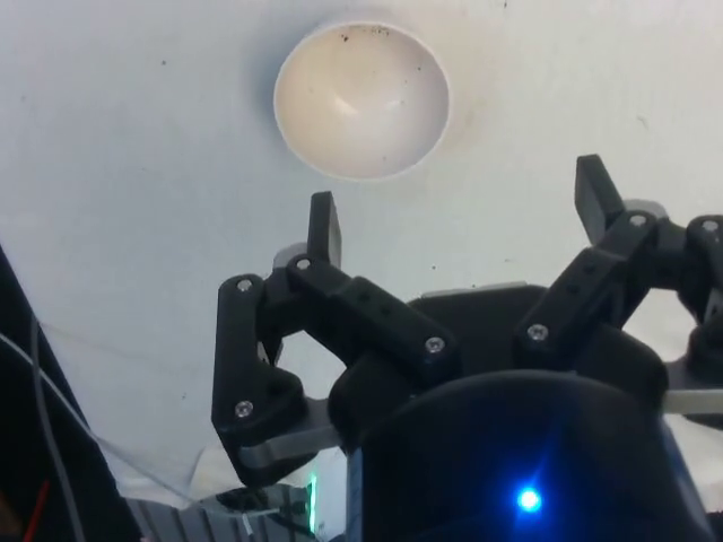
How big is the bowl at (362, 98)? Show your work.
Physical size ≈ 11.6 cm
Opposite edges: (273, 101), (449, 101)
Apparent size = 449 - 273 = 176 px
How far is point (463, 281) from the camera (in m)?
0.643
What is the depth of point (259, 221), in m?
0.598
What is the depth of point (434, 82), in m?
0.472
